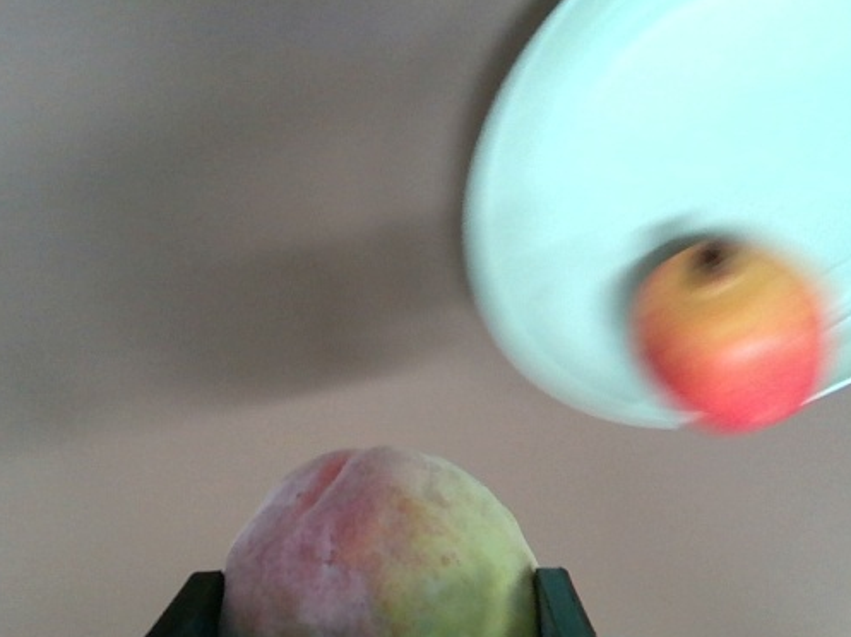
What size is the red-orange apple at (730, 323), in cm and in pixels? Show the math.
True size ≈ 7.9 cm
Opposite edges: (682, 251), (790, 414)
Size in pixels = √((790 − 682)² + (414 − 251)²) = 196 px
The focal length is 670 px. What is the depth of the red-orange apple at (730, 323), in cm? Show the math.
Distance = focal length × true size / size in pixels = 670 × 7.9 / 196 = 27.0 cm
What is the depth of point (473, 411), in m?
0.351
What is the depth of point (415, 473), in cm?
14.1
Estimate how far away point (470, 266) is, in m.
0.297
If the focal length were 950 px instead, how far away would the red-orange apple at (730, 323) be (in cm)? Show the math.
Distance = focal length × true size / size in pixels = 950 × 7.9 / 196 = 38.3 cm
